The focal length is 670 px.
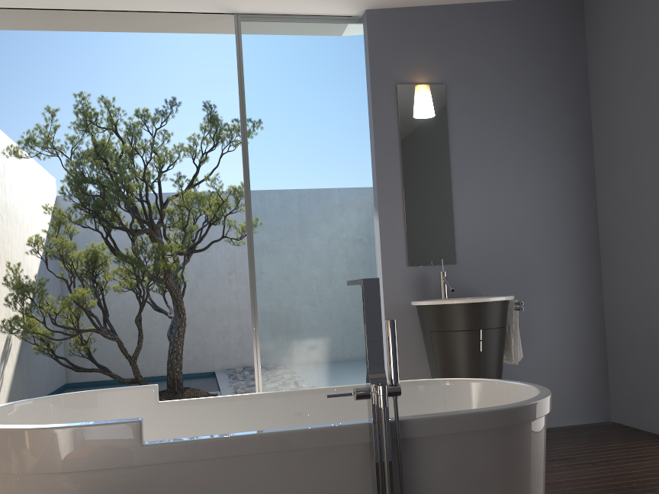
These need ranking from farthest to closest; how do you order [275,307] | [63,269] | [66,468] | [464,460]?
[63,269] → [275,307] → [464,460] → [66,468]

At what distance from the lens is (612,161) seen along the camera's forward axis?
481cm

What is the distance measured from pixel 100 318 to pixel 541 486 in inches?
340

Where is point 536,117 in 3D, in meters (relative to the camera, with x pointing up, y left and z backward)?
(0.93, -1.50, -4.95)

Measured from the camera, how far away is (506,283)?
15.8 feet

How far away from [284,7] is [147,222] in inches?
124

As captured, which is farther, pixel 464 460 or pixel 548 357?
pixel 548 357

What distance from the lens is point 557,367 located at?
483cm

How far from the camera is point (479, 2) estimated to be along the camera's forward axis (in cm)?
494

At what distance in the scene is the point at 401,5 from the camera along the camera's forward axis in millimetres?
4790

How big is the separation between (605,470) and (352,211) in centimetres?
229

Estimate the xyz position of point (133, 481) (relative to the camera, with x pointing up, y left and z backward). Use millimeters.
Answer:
(-689, 577, -1946)

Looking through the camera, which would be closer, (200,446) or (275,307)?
(200,446)

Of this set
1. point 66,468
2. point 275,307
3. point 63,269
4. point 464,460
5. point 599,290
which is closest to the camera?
point 66,468

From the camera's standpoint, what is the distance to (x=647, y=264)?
14.6 feet

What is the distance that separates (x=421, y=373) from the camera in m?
4.63

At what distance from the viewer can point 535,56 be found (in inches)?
196

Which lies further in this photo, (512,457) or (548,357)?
(548,357)

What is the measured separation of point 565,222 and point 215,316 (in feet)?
21.2

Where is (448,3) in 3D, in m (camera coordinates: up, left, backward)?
(1.72, -0.84, -4.87)

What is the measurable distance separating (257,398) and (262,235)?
6.23ft

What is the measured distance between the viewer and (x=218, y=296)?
405 inches

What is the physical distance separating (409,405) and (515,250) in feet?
7.28
